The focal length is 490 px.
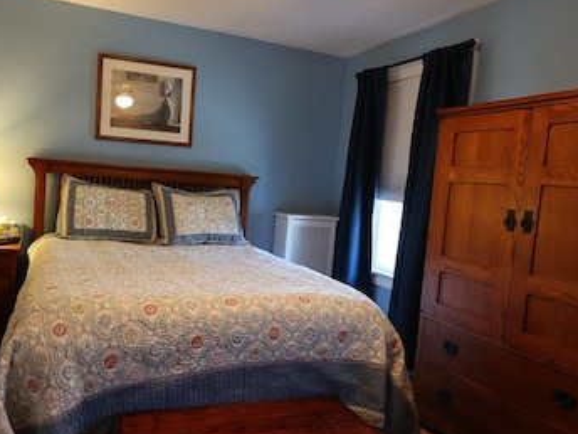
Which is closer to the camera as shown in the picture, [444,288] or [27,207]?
[444,288]

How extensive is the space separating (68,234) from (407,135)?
2.48m

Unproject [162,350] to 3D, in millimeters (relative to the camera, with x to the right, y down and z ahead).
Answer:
(-454, 473, 1665)

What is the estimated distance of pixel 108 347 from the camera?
1582 millimetres

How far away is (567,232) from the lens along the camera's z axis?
2002 millimetres

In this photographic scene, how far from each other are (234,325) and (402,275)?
5.93 feet

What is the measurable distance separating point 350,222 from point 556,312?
2056 millimetres

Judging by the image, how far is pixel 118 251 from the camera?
2.71m

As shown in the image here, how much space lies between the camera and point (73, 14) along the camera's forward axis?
3353 millimetres

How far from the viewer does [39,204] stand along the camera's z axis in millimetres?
3256

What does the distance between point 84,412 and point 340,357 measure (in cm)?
98

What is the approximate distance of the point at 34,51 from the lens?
326 cm

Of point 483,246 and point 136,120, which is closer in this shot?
point 483,246

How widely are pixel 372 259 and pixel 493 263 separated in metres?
1.66

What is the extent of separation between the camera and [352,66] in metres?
4.38

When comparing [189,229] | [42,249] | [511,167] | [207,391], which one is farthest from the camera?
[189,229]

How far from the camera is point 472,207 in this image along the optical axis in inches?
94.9

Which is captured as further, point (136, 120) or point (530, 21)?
point (136, 120)

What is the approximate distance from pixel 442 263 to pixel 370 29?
6.46 ft

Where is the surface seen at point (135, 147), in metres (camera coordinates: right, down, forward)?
(-1.20, -0.54, 3.65)

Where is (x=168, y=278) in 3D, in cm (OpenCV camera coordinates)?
(-54, 27, 211)

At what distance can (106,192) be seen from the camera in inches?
126

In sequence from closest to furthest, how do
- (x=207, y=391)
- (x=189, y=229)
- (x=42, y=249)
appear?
(x=207, y=391) → (x=42, y=249) → (x=189, y=229)
